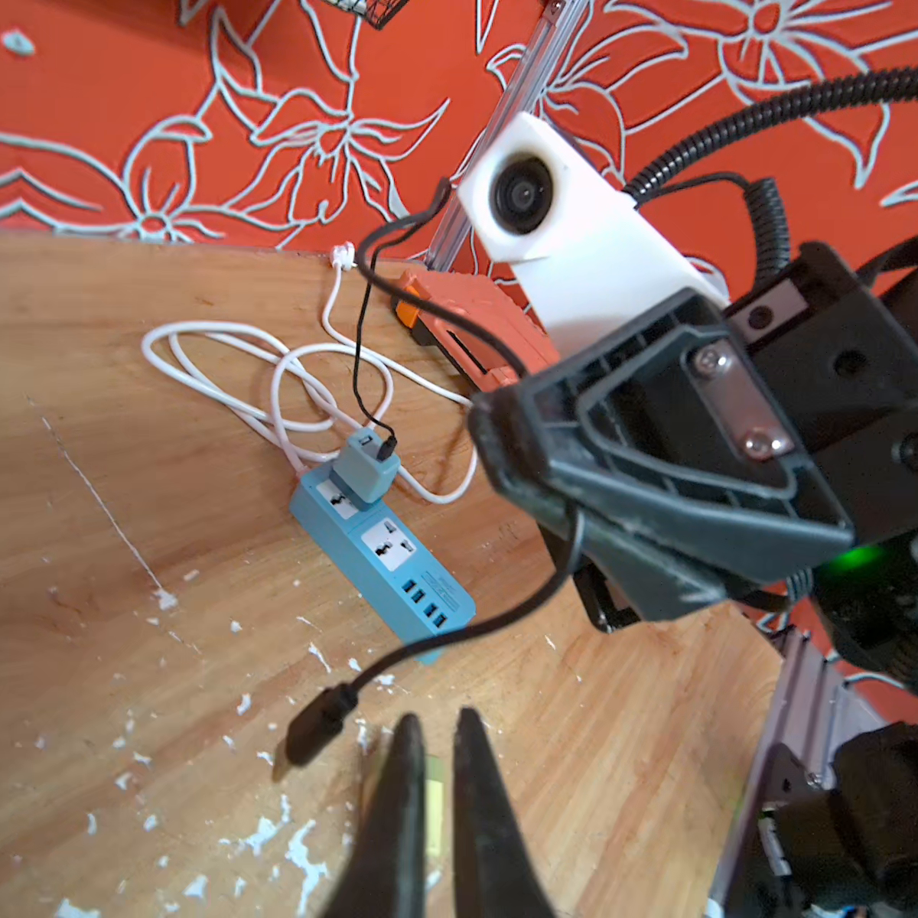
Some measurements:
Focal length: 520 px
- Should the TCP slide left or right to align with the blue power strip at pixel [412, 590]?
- Left.
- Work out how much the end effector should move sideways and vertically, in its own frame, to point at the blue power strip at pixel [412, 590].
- 1.5 cm to the left, 16.5 cm down.
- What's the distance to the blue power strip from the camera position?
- ~36.7 cm.
